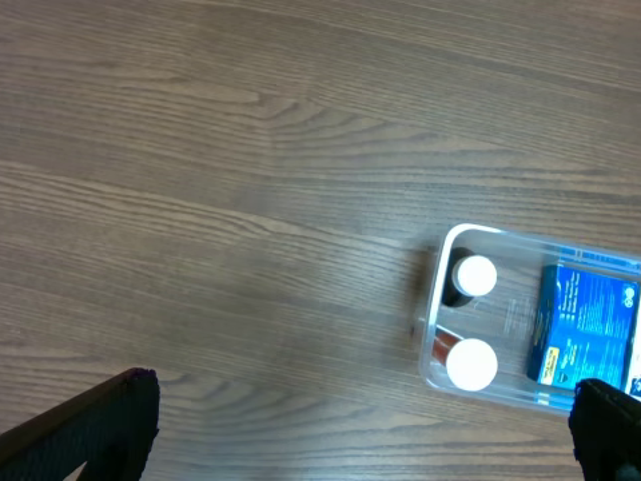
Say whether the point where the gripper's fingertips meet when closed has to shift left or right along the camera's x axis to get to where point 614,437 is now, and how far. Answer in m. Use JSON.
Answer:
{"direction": "right", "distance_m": 0.046}

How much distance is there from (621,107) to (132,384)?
1.749 feet

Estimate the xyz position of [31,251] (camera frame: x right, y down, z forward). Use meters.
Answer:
(-0.273, 0.011, 0.437)

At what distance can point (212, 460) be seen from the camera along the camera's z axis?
414mm

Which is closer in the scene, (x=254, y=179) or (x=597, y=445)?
(x=597, y=445)

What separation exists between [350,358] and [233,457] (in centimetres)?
14.2

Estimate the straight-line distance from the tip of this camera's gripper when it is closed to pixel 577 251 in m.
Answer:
0.31

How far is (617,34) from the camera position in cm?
44.6

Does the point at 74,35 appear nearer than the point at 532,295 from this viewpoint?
No

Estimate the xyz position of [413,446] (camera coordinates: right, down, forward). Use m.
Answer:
(0.090, 0.200, 0.411)

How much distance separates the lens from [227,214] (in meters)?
0.44

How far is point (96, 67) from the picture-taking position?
454 millimetres

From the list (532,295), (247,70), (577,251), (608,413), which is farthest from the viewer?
(247,70)

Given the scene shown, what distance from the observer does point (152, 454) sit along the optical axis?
0.42 m

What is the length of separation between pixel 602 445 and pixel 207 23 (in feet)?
1.61

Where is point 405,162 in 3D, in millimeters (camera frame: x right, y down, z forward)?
(87, -80, 438)

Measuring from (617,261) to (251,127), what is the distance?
0.35m

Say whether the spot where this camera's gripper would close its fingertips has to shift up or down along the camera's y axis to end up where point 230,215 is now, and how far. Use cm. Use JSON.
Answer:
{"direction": "up", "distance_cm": 5.8}

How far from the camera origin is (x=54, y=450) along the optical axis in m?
0.07

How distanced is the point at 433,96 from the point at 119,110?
1.038 ft

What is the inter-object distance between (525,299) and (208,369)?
12.48 inches

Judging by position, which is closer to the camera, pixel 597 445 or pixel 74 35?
pixel 597 445

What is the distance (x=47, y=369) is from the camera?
426 mm

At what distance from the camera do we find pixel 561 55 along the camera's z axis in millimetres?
445

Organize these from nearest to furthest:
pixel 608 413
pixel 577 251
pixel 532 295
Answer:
pixel 608 413 < pixel 577 251 < pixel 532 295

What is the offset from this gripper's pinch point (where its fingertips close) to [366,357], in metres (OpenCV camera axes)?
(0.037, 0.080, 0.325)

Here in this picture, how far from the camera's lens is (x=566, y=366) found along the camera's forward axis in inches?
14.97
